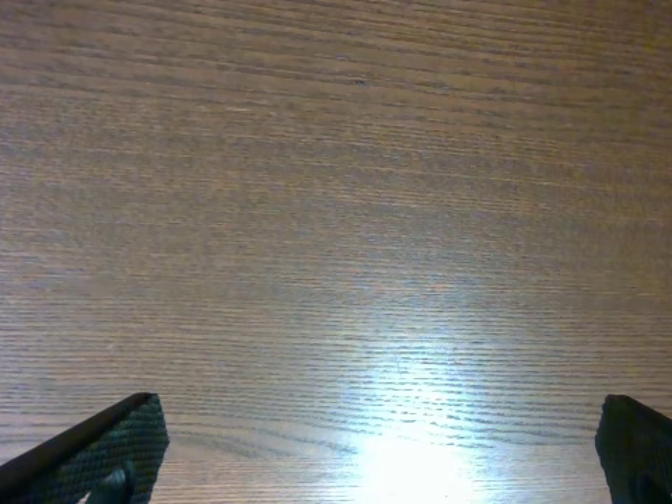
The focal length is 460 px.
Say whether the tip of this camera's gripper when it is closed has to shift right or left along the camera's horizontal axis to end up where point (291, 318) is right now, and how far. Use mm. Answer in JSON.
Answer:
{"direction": "left", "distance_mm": 28}

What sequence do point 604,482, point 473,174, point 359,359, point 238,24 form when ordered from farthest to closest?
1. point 604,482
2. point 359,359
3. point 473,174
4. point 238,24

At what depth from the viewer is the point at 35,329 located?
20.9cm

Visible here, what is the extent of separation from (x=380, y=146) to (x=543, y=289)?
0.110 meters

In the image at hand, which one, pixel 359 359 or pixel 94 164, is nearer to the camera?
pixel 94 164

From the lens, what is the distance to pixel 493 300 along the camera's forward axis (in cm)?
21.9

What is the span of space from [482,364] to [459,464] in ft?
0.208

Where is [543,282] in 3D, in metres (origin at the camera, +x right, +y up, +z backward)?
(0.104, -0.015, -0.218)

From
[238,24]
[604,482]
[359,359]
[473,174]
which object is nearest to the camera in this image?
[238,24]

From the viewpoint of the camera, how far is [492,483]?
0.255 m

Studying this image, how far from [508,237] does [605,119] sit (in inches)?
2.69

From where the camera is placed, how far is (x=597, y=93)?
0.191 m

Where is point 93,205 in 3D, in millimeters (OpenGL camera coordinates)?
(-99, 19, -194)

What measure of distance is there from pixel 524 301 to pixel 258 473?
0.163 m

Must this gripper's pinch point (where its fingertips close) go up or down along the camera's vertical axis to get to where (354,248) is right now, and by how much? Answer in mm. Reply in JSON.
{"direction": "up", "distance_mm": 36}

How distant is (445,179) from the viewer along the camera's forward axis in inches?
7.85

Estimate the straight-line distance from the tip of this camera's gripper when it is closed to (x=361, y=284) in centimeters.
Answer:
11.9

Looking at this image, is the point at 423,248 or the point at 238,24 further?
the point at 423,248

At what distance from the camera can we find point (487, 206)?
20.4 cm

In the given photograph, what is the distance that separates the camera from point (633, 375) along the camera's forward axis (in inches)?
9.42

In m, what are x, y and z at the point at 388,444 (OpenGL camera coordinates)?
(0.029, -0.103, -0.241)

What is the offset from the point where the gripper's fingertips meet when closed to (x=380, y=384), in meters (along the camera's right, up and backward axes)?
(0.014, -0.033, -0.135)

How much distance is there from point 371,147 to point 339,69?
0.034m

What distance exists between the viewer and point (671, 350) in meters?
0.236

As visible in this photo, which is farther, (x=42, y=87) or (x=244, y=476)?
(x=244, y=476)

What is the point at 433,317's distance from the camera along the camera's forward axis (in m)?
0.220

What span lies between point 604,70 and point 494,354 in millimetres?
144
